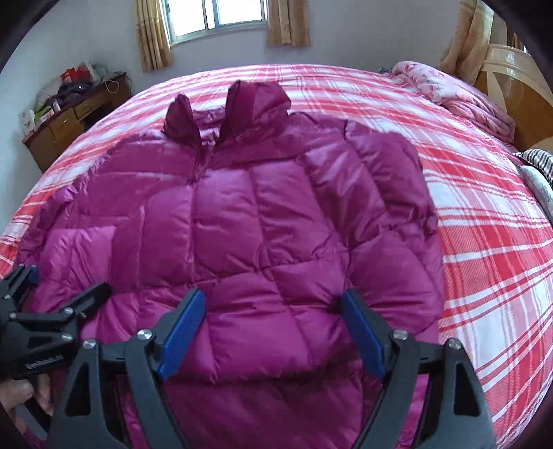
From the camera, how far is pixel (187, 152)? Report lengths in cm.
21.9 cm
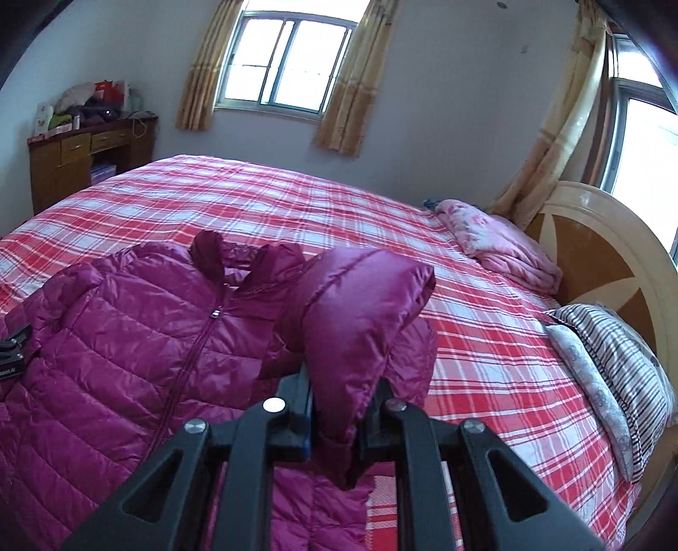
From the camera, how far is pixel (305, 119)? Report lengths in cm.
168.4 cm
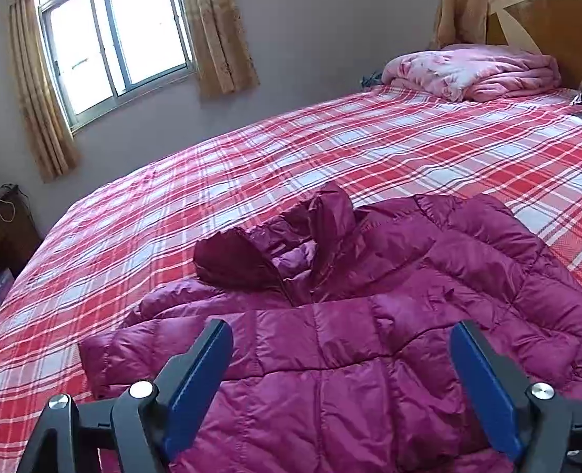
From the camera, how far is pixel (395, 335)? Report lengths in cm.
20.8 cm
